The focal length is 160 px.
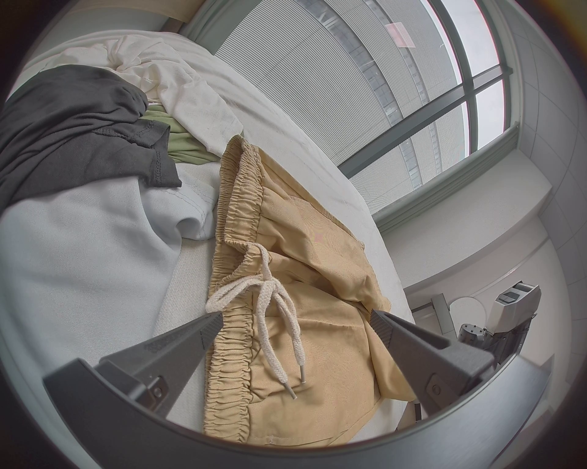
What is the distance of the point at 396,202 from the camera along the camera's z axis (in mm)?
1560

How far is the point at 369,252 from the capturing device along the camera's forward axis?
55.8cm

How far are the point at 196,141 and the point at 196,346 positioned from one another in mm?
211

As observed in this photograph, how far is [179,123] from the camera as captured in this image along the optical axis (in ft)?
0.46

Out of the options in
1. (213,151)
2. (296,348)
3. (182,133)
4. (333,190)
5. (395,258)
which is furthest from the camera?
(395,258)

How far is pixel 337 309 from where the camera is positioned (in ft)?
0.64

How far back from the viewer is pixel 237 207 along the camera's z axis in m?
0.13

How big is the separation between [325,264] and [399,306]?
66.9 cm

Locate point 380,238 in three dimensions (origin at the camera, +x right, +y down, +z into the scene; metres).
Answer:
(0.626, 0.028, 1.043)

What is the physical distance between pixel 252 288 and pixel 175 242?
7.0 centimetres

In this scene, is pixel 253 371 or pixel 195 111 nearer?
pixel 253 371

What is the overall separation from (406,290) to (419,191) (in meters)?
1.24

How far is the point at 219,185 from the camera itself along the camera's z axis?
0.17 m

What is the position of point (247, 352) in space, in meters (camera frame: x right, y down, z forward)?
(-0.034, 0.088, 0.098)

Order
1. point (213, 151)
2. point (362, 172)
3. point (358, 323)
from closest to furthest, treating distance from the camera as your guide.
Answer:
point (213, 151), point (358, 323), point (362, 172)

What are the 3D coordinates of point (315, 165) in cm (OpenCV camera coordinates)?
(8.2, -25.5, 55.4)

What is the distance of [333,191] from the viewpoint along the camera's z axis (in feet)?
1.86

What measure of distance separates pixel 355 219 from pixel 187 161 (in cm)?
61.3

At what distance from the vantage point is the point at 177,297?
0.310 feet

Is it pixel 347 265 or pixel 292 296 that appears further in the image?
pixel 347 265

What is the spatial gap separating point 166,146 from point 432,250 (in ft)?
7.29

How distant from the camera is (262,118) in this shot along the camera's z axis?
38.6cm
